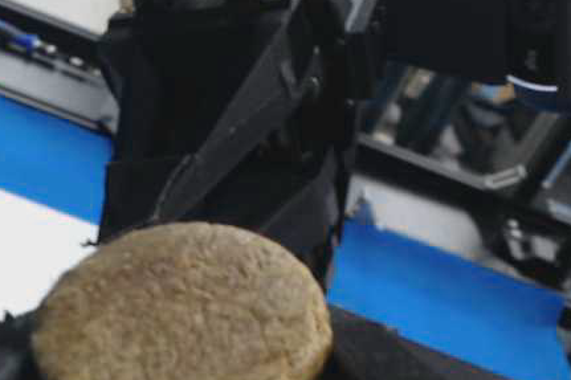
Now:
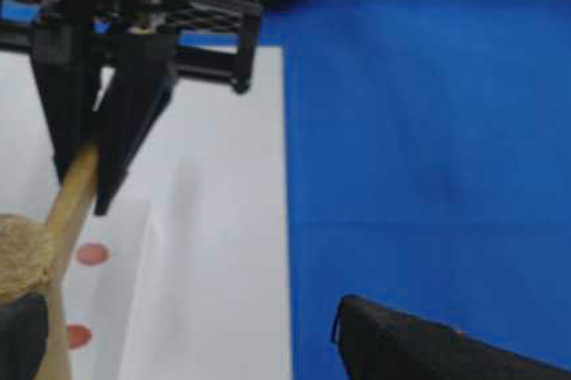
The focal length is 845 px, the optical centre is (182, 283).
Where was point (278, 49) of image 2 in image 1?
hidden
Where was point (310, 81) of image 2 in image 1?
hidden
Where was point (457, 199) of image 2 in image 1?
out of view
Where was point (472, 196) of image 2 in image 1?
out of view
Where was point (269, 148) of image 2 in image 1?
out of view
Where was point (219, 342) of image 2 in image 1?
out of view
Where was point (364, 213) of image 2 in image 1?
out of view
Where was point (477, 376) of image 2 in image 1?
on the gripper
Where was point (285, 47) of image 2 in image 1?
hidden
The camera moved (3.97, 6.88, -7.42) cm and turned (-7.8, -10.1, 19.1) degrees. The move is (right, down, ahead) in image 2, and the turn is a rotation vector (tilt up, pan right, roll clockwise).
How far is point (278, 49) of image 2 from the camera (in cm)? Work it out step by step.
Same point in image 1: hidden, so can't triangulate
Estimated depth ≈ 63.8 cm
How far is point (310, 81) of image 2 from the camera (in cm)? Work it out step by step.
Same point in image 1: hidden, so can't triangulate
Estimated depth ≈ 61.7 cm
